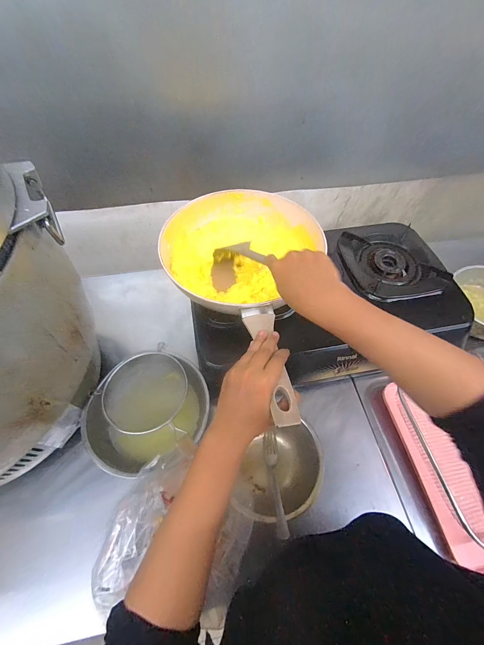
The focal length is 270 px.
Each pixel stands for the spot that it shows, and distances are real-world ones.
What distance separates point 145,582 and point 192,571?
0.05 m

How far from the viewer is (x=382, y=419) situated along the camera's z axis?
0.53m

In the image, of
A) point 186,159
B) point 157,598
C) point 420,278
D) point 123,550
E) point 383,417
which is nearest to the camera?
point 157,598

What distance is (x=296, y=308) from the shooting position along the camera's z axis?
1.045 feet

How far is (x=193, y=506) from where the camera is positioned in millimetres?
277

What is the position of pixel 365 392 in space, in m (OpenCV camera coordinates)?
(0.256, 0.144, 0.555)

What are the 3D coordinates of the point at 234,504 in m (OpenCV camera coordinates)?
(-0.012, 0.267, 0.393)

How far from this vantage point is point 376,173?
2.846 ft

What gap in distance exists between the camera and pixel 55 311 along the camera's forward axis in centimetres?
33.5

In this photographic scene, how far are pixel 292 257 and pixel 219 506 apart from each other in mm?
291

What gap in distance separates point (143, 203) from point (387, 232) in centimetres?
70.4

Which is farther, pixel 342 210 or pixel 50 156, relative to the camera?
pixel 342 210

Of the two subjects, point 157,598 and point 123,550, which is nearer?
point 157,598

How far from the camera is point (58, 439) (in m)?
0.46

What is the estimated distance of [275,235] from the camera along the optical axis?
0.59 m

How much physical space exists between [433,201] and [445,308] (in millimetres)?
609

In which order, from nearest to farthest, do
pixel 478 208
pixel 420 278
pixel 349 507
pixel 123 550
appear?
1. pixel 123 550
2. pixel 349 507
3. pixel 420 278
4. pixel 478 208

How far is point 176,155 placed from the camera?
0.78 meters

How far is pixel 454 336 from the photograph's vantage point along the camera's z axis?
554 mm

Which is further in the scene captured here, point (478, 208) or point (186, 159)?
point (478, 208)

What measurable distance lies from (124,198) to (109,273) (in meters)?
0.26

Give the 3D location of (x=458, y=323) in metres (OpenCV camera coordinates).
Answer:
(0.449, 0.003, 0.555)
